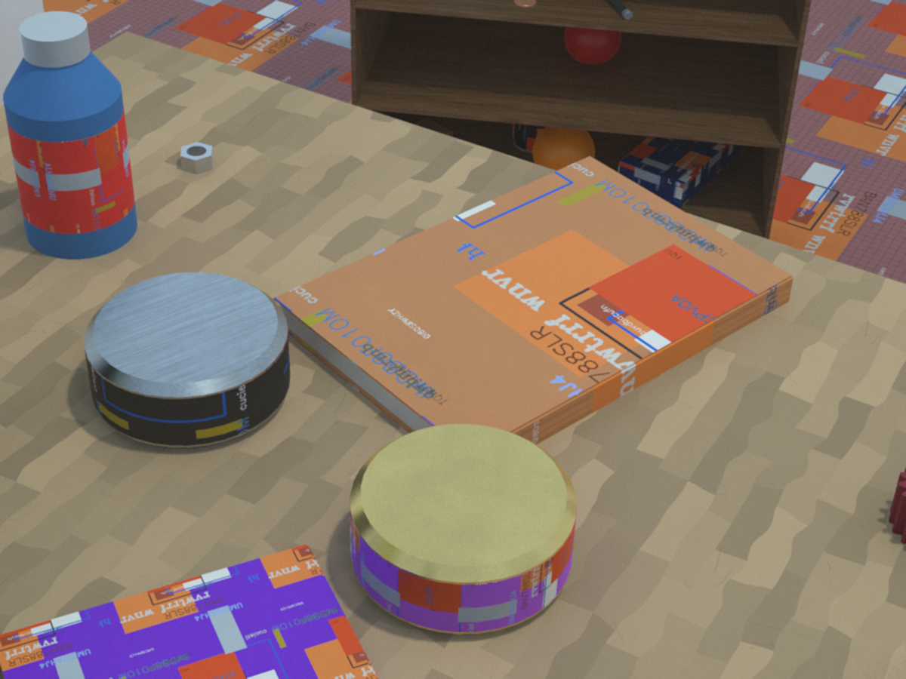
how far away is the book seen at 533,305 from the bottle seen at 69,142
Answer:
22.5 cm
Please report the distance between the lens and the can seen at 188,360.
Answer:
64.8 cm
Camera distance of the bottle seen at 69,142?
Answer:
72.3 cm
